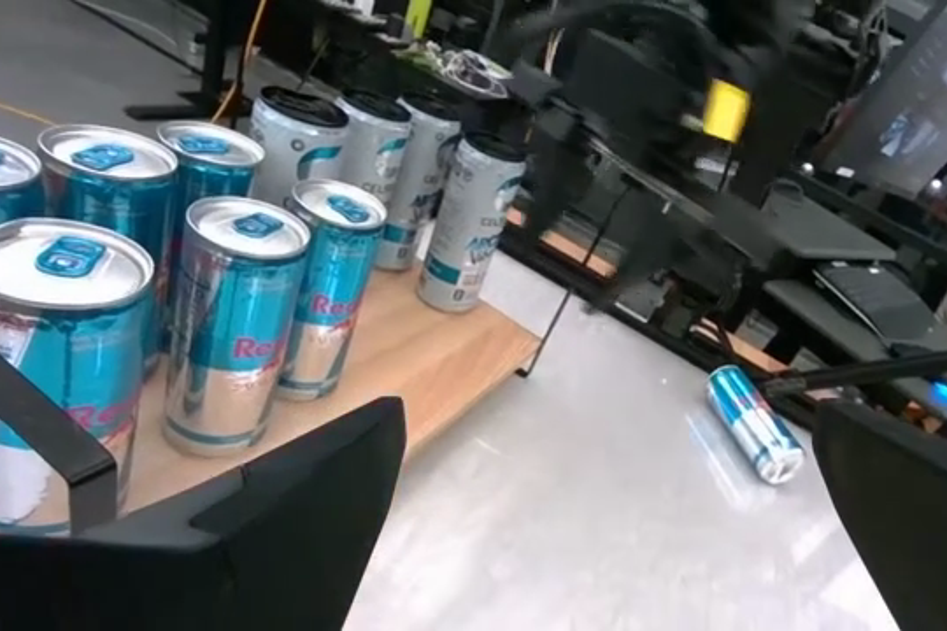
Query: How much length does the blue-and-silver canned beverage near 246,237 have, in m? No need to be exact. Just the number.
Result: 0.14
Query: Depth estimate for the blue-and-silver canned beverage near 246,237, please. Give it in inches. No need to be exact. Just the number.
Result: 10
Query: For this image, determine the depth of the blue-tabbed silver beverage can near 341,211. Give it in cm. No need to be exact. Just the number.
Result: 31
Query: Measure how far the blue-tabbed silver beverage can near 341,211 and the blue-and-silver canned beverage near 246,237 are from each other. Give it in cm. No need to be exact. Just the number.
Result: 6
